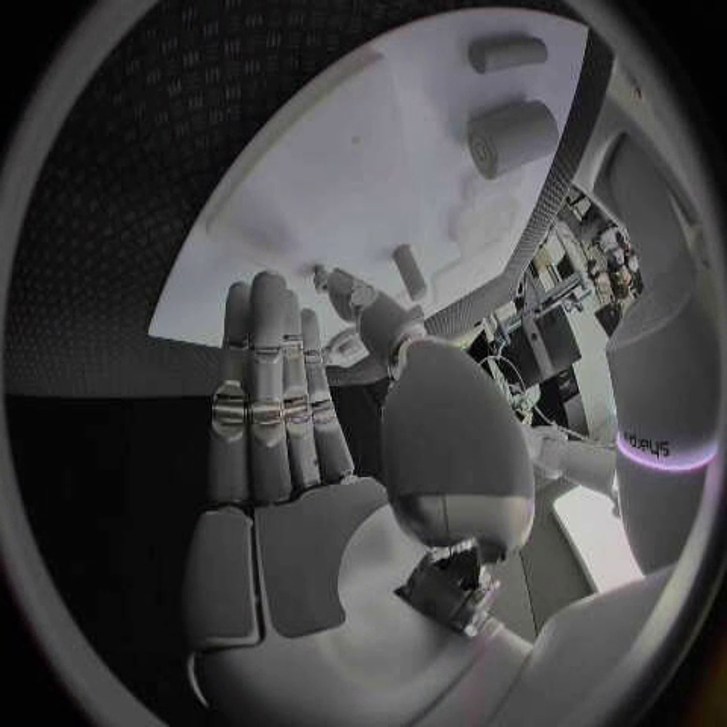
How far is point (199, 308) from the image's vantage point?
0.134 m

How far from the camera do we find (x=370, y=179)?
10.0 centimetres

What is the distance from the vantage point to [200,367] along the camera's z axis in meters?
0.216

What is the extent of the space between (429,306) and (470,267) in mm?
93

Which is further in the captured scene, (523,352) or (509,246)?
(523,352)

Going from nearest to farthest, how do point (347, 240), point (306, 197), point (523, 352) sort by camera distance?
1. point (306, 197)
2. point (347, 240)
3. point (523, 352)

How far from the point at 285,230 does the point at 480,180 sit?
15.7 centimetres

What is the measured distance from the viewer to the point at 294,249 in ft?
0.401

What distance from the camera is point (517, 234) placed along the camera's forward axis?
0.218 meters

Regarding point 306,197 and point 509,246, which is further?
point 509,246

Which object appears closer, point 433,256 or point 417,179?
point 417,179

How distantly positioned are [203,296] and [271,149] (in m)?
0.108

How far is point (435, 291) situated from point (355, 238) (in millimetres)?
200

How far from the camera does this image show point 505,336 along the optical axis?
1.091 meters

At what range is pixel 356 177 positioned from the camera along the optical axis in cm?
9.6

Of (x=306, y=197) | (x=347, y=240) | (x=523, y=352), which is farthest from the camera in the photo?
(x=523, y=352)

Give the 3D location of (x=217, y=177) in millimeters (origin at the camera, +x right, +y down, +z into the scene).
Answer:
(-76, -80, 76)

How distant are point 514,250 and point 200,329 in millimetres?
462

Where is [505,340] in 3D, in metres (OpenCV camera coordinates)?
(0.946, -0.117, 1.106)

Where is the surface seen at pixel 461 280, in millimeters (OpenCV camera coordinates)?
(168, -107, 297)

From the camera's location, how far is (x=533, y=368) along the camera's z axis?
103.2cm

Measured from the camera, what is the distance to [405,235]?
154mm

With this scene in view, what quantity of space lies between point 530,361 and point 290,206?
4.964 ft
